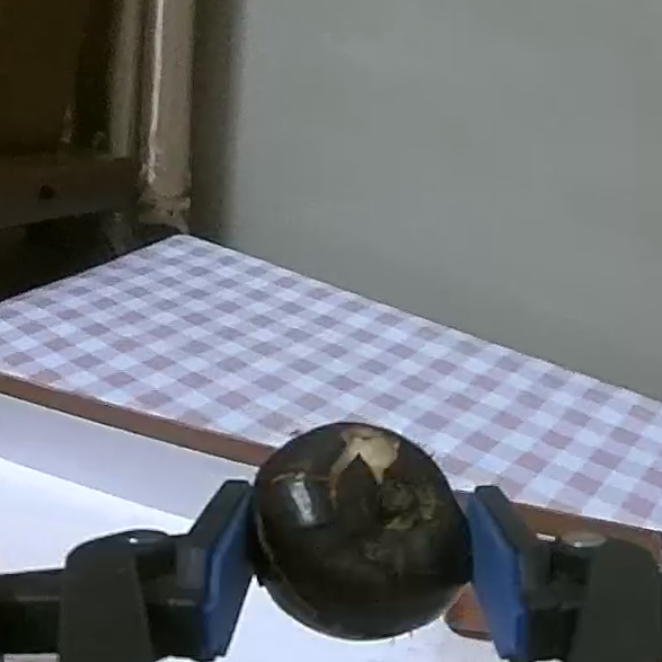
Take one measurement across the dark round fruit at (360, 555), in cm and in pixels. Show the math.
Actual size ≈ 3.6 cm
Edges: (360, 424), (360, 637)
Size in pixels = 637 - 424 = 213 px
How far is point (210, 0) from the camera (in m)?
0.68
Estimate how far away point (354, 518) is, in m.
0.13
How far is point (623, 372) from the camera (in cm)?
54.3
